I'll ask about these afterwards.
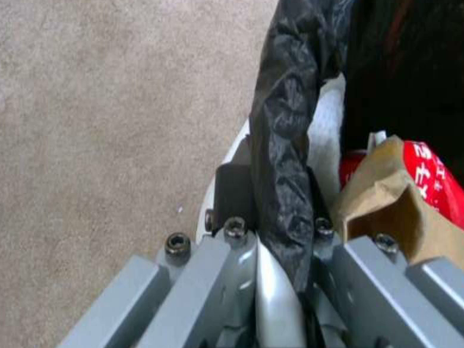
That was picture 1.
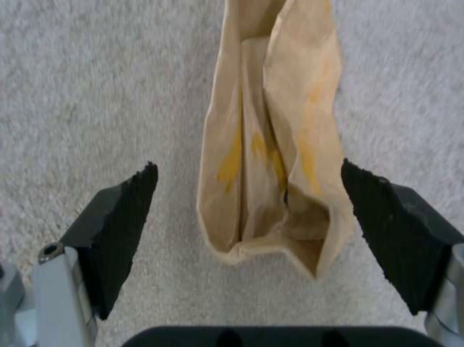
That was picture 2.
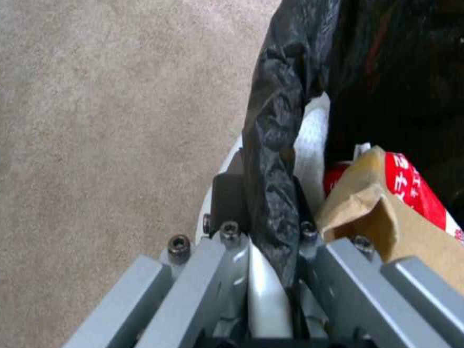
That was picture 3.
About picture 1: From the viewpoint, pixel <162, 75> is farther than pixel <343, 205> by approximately 364 millimetres.
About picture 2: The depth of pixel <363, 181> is 110 millimetres.
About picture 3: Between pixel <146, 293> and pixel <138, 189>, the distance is 335 millimetres.
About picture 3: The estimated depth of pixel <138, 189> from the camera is 385 millimetres.
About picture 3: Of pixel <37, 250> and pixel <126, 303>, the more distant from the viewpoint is pixel <37, 250>.
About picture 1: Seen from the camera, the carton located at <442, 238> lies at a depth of 137 millimetres.
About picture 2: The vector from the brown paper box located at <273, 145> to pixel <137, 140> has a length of 103 millimetres.
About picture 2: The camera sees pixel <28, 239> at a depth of 166 millimetres.
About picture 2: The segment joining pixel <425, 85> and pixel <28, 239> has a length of 329 millimetres.
